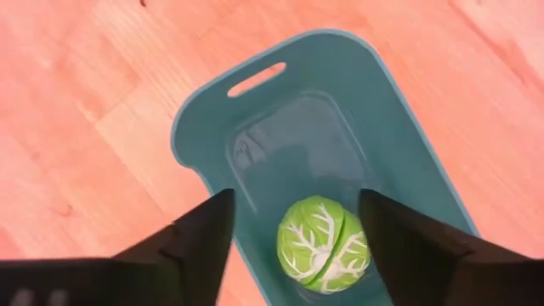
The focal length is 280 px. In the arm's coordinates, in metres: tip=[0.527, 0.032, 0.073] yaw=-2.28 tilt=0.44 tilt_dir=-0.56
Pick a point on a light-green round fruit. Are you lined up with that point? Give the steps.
Light-green round fruit: pixel (323, 247)
Where the gripper would land: (298, 197)
Gap right in the picture: about 0.012 m
Gap up in the picture: about -0.024 m
Picture right, in the arm's axes = (cos(yaw), sin(yaw)) = (cos(-2.28), sin(-2.28)) = (-0.651, -0.759)
Picture up, in the arm's axes = (-sin(yaw), cos(yaw)) = (0.759, -0.651)
Move = gap right * picture right + gap up * picture up = 0.012 * (-0.651, -0.759) + (-0.024) * (0.759, -0.651) = (-0.026, 0.007) m
Goal = tip + move = (0.527, 0.032) + (-0.026, 0.007) = (0.501, 0.039) m
Length of the move = sqrt((-0.026)^2 + 0.007^2) = 0.027 m
Lined up (within 0.02 m)? 0.027 >= 0.02, so no
